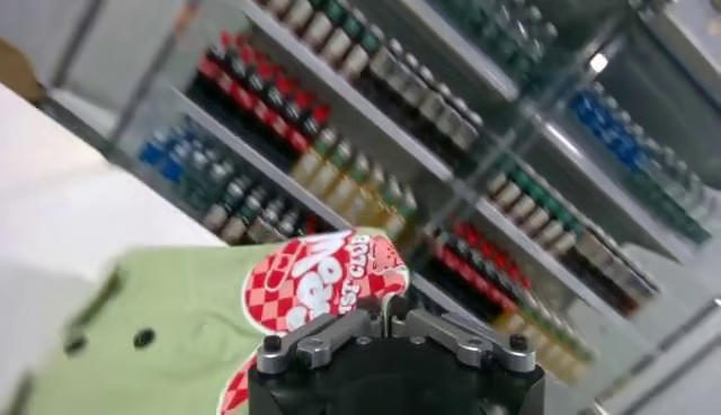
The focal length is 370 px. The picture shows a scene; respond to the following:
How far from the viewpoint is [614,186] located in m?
1.351

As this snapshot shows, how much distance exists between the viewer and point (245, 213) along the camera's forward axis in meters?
1.308

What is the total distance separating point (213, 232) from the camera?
130.4cm

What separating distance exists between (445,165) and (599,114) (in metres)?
0.553

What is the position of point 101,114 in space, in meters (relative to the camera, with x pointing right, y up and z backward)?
(-1.309, 0.500, -1.861)

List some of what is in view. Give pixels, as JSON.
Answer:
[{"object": "shirt", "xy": [169, 332]}]

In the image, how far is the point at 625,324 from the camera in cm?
146.8

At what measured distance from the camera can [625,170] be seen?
136.7 centimetres

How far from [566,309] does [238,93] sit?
1767 millimetres

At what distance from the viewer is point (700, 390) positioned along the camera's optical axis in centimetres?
247.1

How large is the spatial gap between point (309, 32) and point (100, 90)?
1.279m

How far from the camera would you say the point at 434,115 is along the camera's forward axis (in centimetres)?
128.2

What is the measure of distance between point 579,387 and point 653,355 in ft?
1.007

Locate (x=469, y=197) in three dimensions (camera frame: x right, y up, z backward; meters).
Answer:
(0.352, 0.051, -1.208)

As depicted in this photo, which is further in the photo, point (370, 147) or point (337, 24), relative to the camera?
point (370, 147)

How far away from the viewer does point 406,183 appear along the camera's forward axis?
5.203ft
